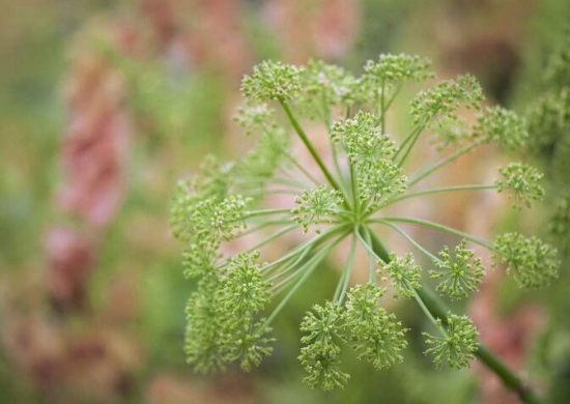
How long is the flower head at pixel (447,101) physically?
2.4 cm.
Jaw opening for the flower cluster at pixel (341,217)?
12.0 cm.
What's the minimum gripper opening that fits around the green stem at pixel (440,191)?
0.2 cm.
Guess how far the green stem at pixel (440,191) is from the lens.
40.4 cm.
